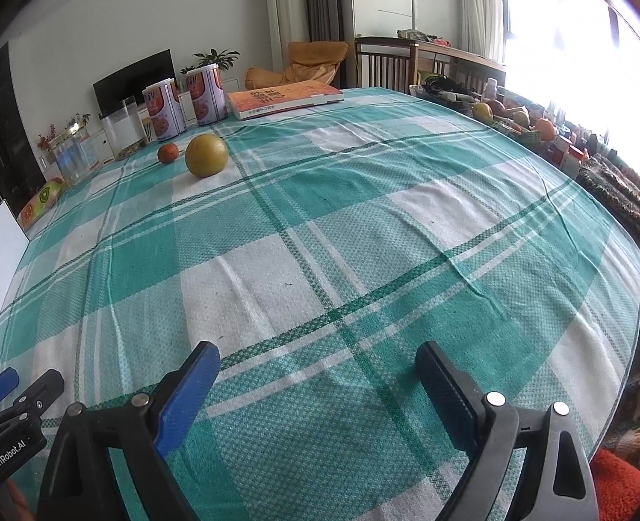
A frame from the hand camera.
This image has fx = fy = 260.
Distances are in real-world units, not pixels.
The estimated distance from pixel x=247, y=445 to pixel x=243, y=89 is 291.2 centimeters.
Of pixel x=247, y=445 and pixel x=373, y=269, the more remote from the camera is pixel x=373, y=269.
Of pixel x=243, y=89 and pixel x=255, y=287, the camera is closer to pixel x=255, y=287.
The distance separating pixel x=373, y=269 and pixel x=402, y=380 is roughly 7.0 centimeters.
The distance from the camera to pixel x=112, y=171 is 34.5 centimeters.
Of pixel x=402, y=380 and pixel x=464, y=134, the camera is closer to pixel x=402, y=380.
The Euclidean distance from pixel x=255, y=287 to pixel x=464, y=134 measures 38.0 centimeters.
